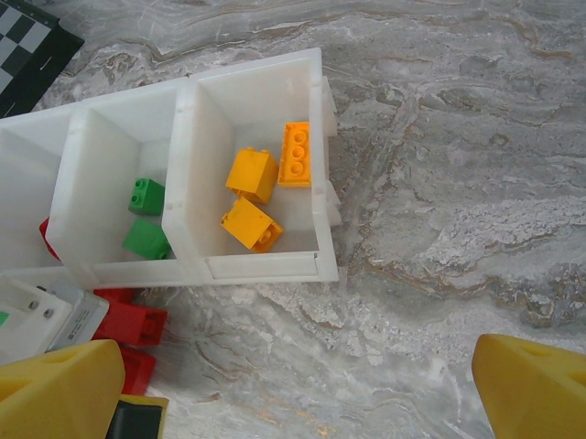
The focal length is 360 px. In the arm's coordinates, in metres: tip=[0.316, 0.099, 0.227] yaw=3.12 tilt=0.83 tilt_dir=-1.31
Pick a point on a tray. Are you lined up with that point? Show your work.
Tray: at (319, 137)
Going straight down, the gripper lands at: (375, 350)
Error right in the picture: about -0.019 m
Error up in the picture: about 0.150 m
Picture right, in the arm's axes = (cos(yaw), sin(yaw)) = (cos(3.12), sin(3.12)) = (-1.000, 0.022)
Picture up, in the arm's axes = (-sin(yaw), cos(yaw)) = (-0.022, -1.000)
Move = error right * picture right + error up * picture up = -0.019 * (-1.000, 0.022) + 0.150 * (-0.022, -1.000) = (0.016, -0.150) m
Target = tip + move = (0.316, 0.099) + (0.016, -0.150) = (0.332, -0.051) m
Distance to move = sqrt(0.016^2 + (-0.150)^2) = 0.151 m
Lined up (within 0.02 m)? 0.151 >= 0.02, so no
